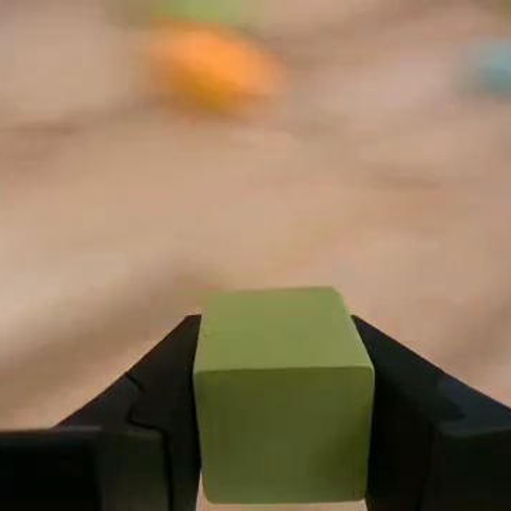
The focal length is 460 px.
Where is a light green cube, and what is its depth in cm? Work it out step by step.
Location: (283, 393)
Edges: (195, 395), (374, 395)
Size in pixels = 374 − 195 = 179 px
Actual size ≈ 3.0 cm
Distance from the camera = focal length × actual size / size in pixels = 460 × 3.0 / 179 = 7.7 cm
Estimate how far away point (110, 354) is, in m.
0.23
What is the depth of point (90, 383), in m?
0.23
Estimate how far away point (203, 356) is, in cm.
8.1
